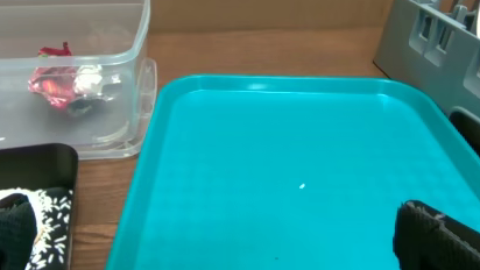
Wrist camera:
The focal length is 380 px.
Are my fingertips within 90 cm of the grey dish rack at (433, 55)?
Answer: Yes.
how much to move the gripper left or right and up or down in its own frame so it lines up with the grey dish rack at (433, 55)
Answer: 24.1 cm to the right, 8.5 cm down.
